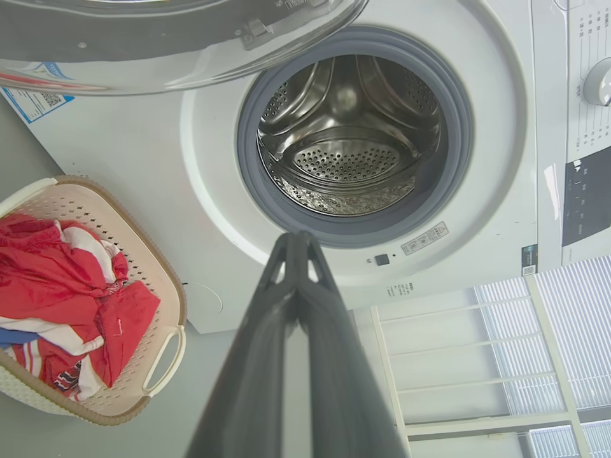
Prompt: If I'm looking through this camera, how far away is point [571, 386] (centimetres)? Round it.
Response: 133 centimetres

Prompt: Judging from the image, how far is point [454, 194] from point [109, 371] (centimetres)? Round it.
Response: 58 centimetres

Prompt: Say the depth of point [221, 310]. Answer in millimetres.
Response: 684 millimetres

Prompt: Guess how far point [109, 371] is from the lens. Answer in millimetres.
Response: 460 millimetres

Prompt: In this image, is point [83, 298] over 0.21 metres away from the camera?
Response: Yes

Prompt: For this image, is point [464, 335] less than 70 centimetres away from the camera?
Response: No

